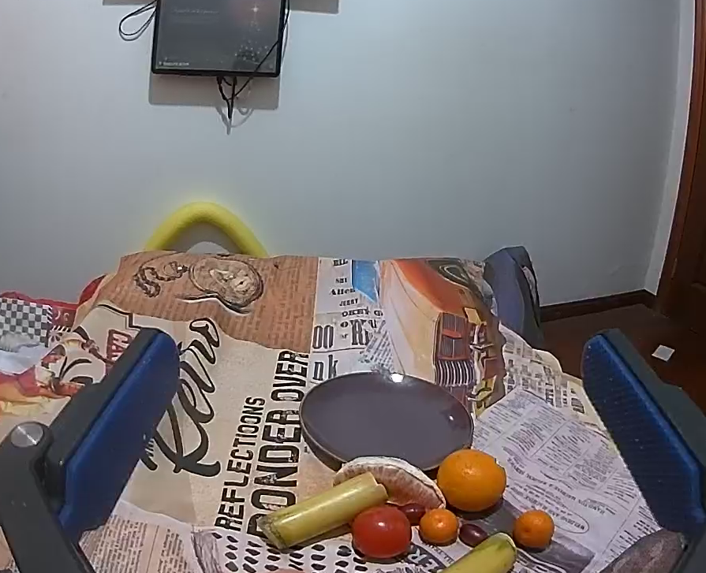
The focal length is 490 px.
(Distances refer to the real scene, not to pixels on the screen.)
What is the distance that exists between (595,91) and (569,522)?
1832 millimetres

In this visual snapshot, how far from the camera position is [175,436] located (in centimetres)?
48.0

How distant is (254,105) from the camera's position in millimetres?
1409

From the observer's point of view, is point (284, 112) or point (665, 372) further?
point (665, 372)

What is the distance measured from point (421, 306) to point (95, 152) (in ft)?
3.80

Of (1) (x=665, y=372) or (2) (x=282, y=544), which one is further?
(1) (x=665, y=372)

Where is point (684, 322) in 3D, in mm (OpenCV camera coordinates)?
(1599, 253, 1977)

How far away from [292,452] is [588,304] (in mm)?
1997

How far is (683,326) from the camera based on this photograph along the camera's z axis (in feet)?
6.45

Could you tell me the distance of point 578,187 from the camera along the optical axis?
6.066ft

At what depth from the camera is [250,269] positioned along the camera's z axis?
33.12 inches

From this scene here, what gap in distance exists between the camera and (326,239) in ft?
5.39

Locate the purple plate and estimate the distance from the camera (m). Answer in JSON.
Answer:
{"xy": [381, 407], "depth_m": 0.574}

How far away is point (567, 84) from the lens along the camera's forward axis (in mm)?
1651

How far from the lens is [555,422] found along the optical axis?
544 millimetres

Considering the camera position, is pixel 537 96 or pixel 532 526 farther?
pixel 537 96

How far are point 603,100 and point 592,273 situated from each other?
79.3cm

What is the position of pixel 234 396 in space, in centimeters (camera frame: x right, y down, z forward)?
(-14.4, 13.7, 57.3)
